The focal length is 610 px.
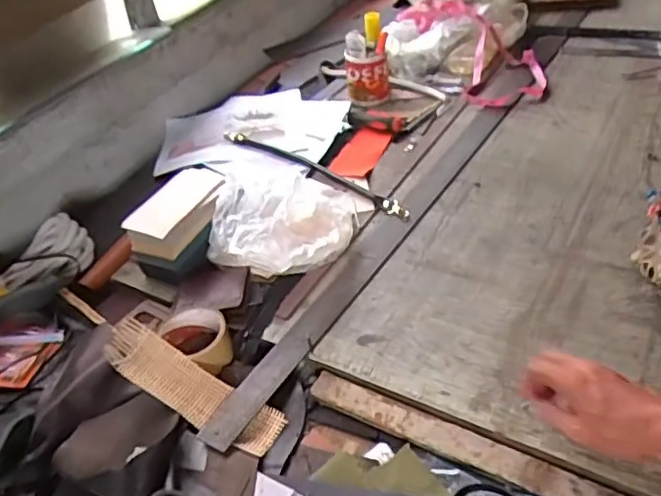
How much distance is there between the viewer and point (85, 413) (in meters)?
0.716

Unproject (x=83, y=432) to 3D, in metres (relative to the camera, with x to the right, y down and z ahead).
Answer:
(-0.283, 0.211, 0.699)

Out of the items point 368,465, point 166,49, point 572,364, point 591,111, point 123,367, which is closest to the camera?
point 572,364

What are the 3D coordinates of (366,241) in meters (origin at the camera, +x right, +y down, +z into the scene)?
(0.054, -0.010, 0.909)

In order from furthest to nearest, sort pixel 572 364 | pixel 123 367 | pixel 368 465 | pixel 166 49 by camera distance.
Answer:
pixel 166 49
pixel 123 367
pixel 368 465
pixel 572 364

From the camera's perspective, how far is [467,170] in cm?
103.2

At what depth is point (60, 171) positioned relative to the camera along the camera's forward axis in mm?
1101

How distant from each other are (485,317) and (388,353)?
134mm

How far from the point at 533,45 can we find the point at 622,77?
0.203m

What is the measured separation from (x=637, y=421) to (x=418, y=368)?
26.0 cm

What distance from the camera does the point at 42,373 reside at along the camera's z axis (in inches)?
30.44

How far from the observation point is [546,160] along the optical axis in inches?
39.47

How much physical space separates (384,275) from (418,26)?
783 mm

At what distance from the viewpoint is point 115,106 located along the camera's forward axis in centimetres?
118.0

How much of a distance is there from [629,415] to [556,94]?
0.802 meters

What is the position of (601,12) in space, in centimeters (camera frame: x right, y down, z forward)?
(64.0, -55.6, 144.1)

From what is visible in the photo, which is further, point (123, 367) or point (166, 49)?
point (166, 49)

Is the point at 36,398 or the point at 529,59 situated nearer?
the point at 36,398

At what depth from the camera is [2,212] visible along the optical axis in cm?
104.0

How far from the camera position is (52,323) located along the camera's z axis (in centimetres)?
85.7

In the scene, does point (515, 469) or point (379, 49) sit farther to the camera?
point (379, 49)

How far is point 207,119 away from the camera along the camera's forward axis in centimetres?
127.5

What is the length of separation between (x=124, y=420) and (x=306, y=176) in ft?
1.686
